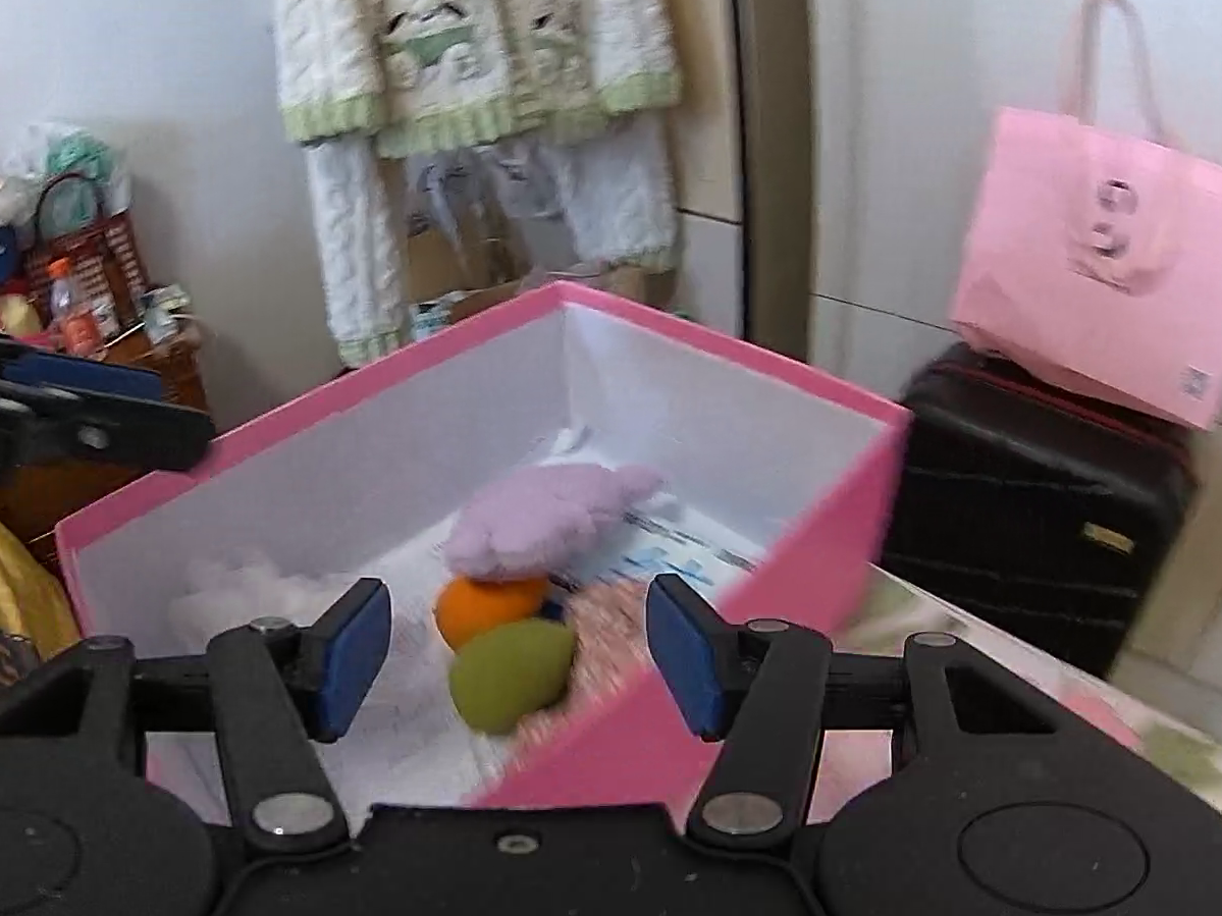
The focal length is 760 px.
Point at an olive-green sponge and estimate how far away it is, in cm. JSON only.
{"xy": [508, 677], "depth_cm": 28.6}
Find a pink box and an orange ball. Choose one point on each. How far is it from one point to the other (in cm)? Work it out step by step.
Pink box: at (320, 463), depth ≈ 35.0 cm
Orange ball: at (489, 608), depth ≈ 31.4 cm
Difference in the image plane ≈ 10.0 cm
Depth difference = 35.0 - 31.4 = 3.6 cm
Straight-line distance = √(difference in the image plane² + depth difference²) = √(10.0² + 3.6²) = 10.6 cm
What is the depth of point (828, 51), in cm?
79.2
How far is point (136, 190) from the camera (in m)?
1.275
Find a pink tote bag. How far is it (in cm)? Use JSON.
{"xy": [1106, 275], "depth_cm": 56.1}
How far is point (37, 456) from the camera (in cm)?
16.0
